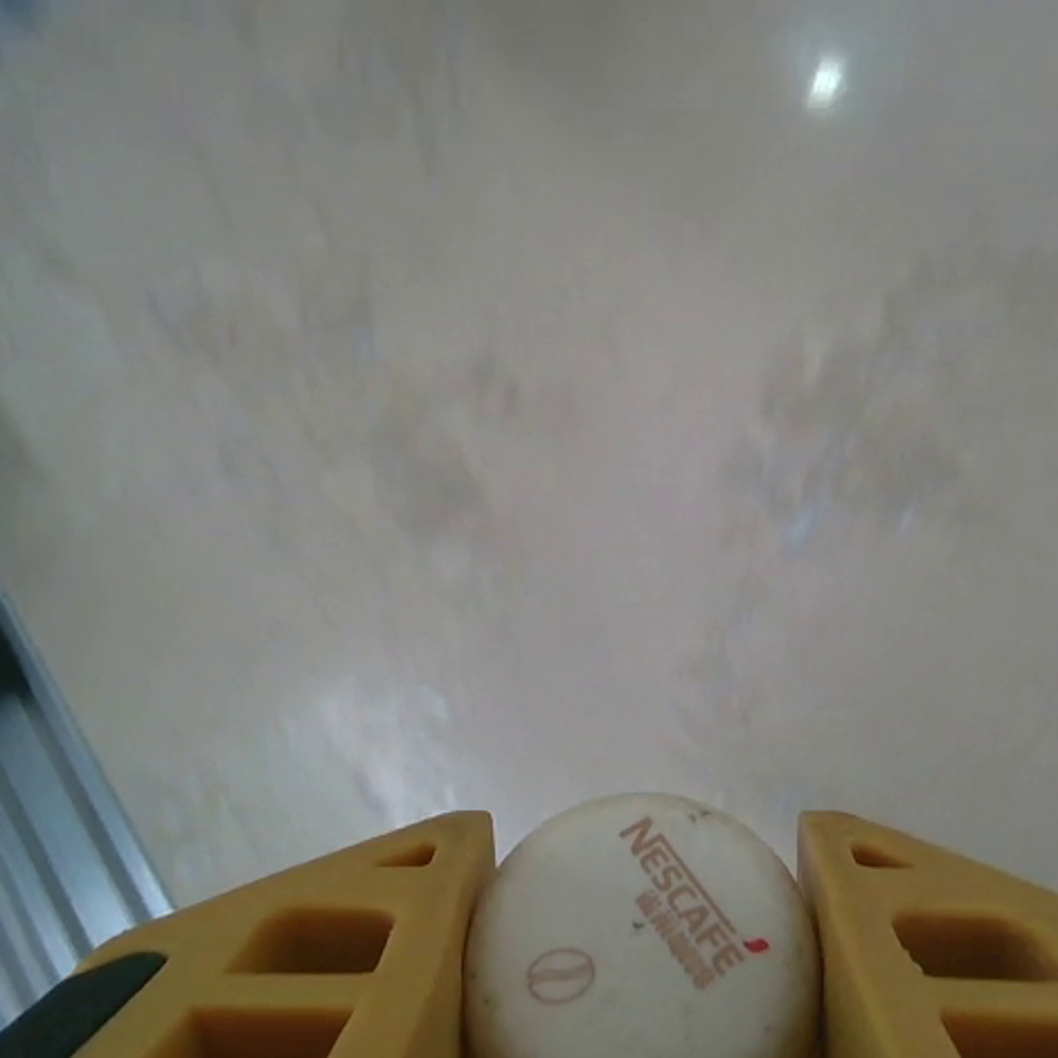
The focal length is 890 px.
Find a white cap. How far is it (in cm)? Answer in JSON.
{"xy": [644, 946], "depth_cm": 7.5}
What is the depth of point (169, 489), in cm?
42.6
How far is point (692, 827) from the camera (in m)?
0.084
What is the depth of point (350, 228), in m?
0.438
